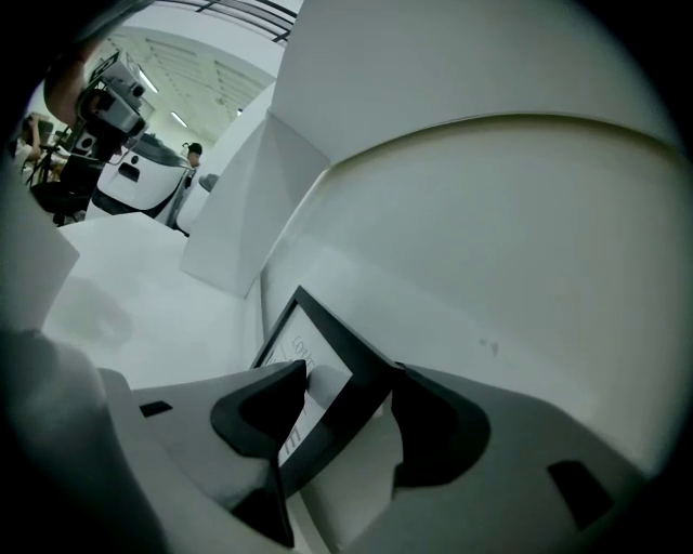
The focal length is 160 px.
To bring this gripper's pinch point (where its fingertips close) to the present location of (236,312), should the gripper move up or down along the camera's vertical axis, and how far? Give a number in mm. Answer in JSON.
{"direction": "down", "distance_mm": 46}

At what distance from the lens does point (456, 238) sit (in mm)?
110

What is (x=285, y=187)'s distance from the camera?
0.39 metres

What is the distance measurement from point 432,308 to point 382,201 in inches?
6.18

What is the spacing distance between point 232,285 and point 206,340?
196 millimetres

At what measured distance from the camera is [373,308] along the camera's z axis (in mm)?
145

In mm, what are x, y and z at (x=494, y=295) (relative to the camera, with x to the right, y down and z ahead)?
(87, 9, 78)

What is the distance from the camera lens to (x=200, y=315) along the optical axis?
323 millimetres

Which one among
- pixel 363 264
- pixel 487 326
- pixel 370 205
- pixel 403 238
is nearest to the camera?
pixel 487 326

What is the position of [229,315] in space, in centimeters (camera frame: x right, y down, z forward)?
(-34.7, 10.2, 41.3)

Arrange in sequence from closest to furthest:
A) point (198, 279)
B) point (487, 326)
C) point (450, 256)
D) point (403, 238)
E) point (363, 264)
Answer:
1. point (487, 326)
2. point (450, 256)
3. point (403, 238)
4. point (363, 264)
5. point (198, 279)

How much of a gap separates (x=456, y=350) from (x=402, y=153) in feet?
0.92

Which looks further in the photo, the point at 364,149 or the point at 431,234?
the point at 364,149

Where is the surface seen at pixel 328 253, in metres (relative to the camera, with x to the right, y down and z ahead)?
(-0.030, -0.042, 0.253)

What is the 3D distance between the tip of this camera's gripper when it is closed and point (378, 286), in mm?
74

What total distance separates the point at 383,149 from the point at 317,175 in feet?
0.71

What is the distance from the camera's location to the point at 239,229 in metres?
0.38

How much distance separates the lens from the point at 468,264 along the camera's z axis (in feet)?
0.32

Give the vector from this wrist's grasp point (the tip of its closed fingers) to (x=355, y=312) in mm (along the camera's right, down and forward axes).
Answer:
(15, -22, 53)

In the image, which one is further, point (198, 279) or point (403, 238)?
point (198, 279)

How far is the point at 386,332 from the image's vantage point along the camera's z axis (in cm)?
12.6

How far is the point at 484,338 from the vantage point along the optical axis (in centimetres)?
7.4

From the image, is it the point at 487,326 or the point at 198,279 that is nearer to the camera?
the point at 487,326

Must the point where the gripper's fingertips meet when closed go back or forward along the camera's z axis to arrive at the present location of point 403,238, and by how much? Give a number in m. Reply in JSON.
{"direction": "forward", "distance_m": 0.044}

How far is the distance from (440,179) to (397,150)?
144mm

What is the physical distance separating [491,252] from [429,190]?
0.10 meters

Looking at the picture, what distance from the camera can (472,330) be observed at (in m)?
0.08
